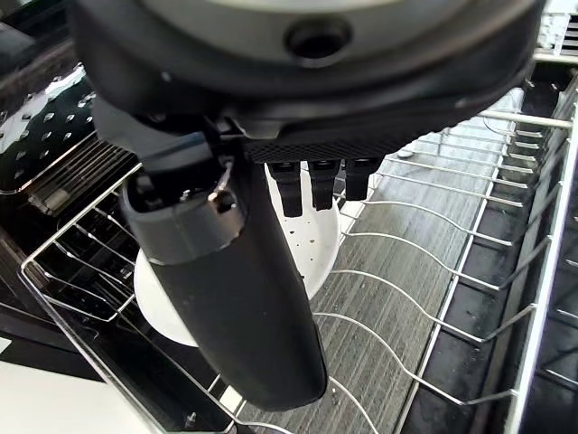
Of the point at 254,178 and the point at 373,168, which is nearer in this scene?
the point at 254,178

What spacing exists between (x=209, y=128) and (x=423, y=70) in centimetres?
4.0

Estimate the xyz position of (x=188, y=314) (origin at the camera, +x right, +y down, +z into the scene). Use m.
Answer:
(-0.024, 0.021, 0.065)

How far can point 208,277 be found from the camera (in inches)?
2.29

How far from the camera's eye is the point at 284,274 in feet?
0.229

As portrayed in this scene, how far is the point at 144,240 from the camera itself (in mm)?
56

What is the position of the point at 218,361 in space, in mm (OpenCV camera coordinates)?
(-19, 38, 76)

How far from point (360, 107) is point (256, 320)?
5.4 centimetres

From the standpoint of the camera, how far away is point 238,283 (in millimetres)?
61

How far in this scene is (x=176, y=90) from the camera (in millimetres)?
45

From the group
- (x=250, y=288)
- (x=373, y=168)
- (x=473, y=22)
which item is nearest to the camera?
(x=473, y=22)

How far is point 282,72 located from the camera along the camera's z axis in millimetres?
44

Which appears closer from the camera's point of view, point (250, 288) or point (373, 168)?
point (250, 288)

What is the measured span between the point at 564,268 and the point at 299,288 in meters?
0.207

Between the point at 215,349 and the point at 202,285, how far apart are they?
2.4cm

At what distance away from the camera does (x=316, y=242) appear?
0.234 meters

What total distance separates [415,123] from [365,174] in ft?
0.282

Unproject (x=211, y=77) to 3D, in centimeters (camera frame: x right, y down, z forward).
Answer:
(-1.2, -2.4, 4.3)

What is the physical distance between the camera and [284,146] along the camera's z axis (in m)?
0.064

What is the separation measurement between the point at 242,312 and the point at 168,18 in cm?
5.8

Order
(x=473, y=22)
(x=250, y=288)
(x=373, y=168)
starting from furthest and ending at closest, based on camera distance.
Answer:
1. (x=373, y=168)
2. (x=250, y=288)
3. (x=473, y=22)

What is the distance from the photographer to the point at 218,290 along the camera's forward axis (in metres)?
0.060
